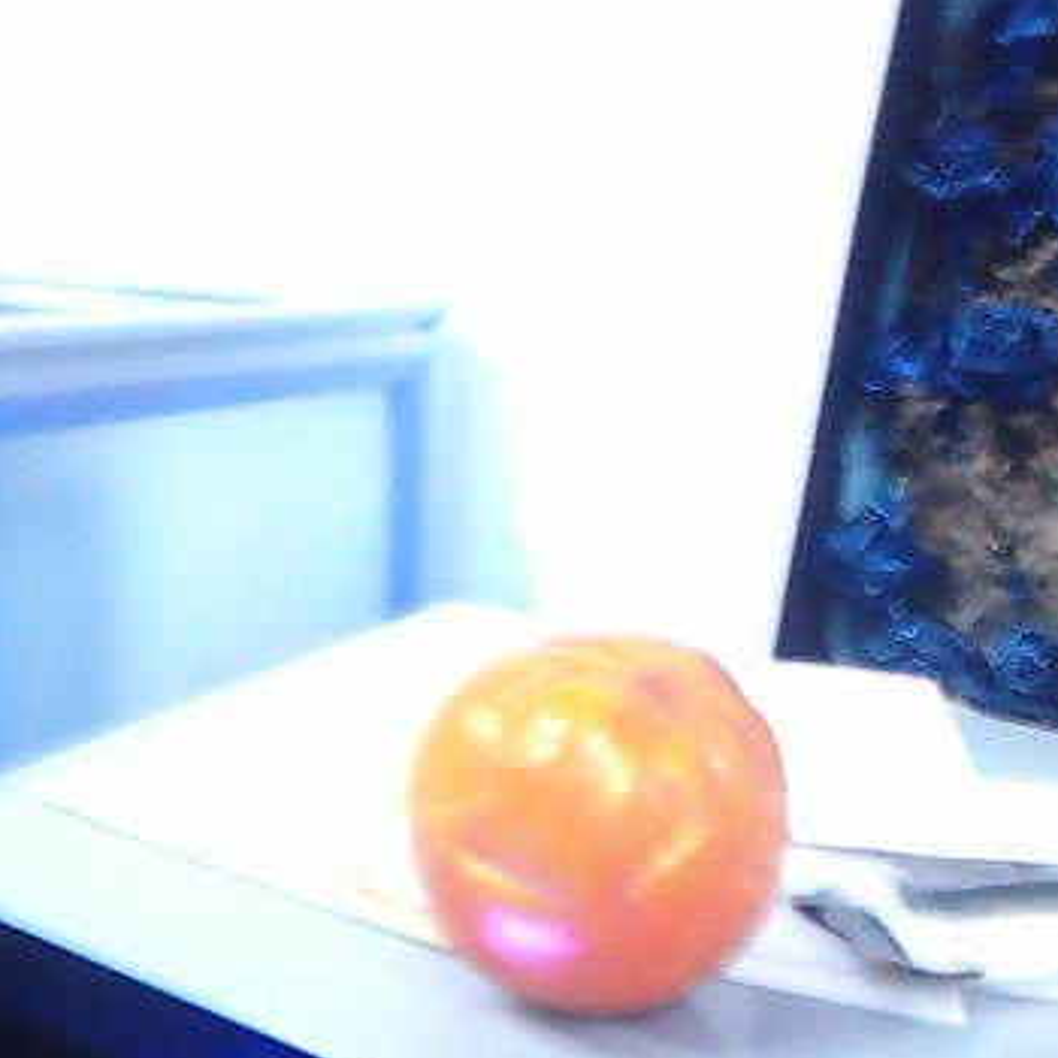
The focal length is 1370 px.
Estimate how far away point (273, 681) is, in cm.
45.7
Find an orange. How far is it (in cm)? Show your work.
Location: (603, 823)
Endpoints: (584, 633), (613, 1013)
Size in the image = sqrt((613 - 584)^2 + (1013 - 633)^2) = 381 px
Physical size ≈ 7.4 cm
Distance from the camera = focal length * physical size / size in the image = 1370 * 7.4 / 381 = 26.6 cm
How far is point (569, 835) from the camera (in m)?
0.249
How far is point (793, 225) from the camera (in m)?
0.781
